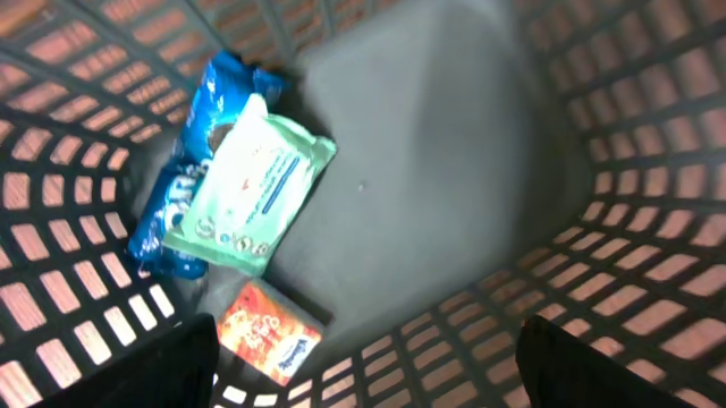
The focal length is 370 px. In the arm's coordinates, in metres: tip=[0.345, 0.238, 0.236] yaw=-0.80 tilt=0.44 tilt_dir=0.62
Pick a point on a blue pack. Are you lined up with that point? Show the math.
Blue pack: at (159, 231)
Spot straight below the gripper: (346, 237)
Error right in the picture ~ -0.147 m
Error up in the picture ~ 0.006 m
Picture right, in the arm's axes = (cos(yaw), sin(yaw)) = (cos(-0.80), sin(-0.80)) = (0.697, -0.717)
Picture up, in the arm's axes = (-sin(yaw), cos(yaw)) = (0.717, 0.697)
Move = error right * picture right + error up * picture up = -0.147 * (0.697, -0.717) + 0.006 * (0.717, 0.697) = (-0.098, 0.110) m
New position = tip + move = (0.345, 0.238) + (-0.098, 0.110) = (0.247, 0.348) m
Length of the move = sqrt((-0.098)**2 + 0.110**2) = 0.147 m
Lined up (within 0.02 m)? 0.147 >= 0.02, so no
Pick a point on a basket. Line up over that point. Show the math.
Basket: at (635, 170)
Spot straight below the gripper: (346, 237)
Error right in the picture ~ 0.221 m
Error up in the picture ~ 0.056 m
Picture right, in the arm's axes = (cos(yaw), sin(yaw)) = (cos(-0.80), sin(-0.80)) = (0.697, -0.717)
Picture up, in the arm's axes = (-sin(yaw), cos(yaw)) = (0.717, 0.697)
Move = error right * picture right + error up * picture up = 0.221 * (0.697, -0.717) + 0.056 * (0.717, 0.697) = (0.194, -0.119) m
New position = tip + move = (0.345, 0.238) + (0.194, -0.119) = (0.539, 0.119) m
Length of the move = sqrt(0.194**2 + (-0.119)**2) = 0.228 m
Lined up to begin with (within 0.02 m)? 0.228 >= 0.02, so no
